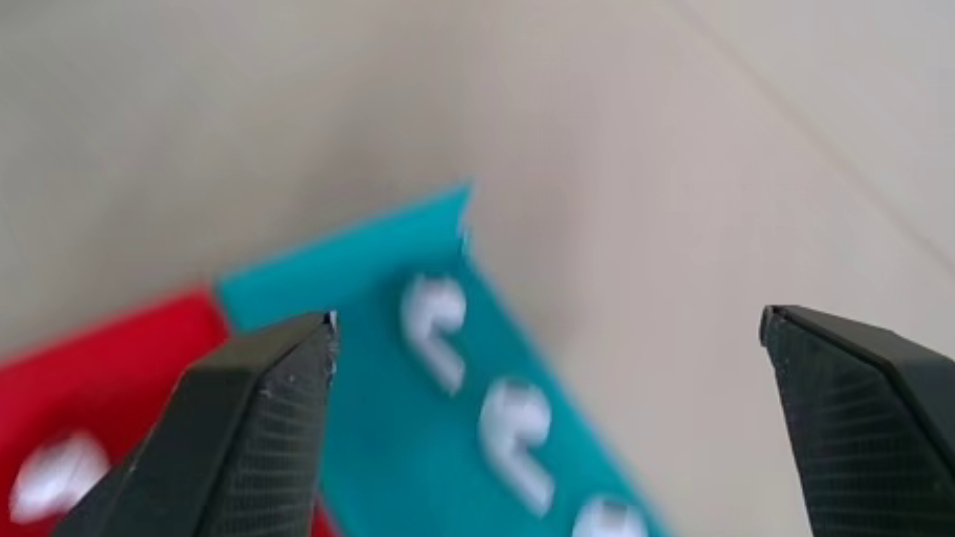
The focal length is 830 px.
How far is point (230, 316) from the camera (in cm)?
21.6
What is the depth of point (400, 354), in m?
0.23
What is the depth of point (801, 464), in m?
0.09
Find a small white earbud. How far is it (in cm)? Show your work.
Pixel: (433, 304)
Edges: (433, 278), (433, 377)
Size in pixels = 377 - 278 = 99 px
Actual size: about 2.8 cm
Depth = focal length * actual size / size in pixels = 830 * 2.8 / 99 = 23.5 cm
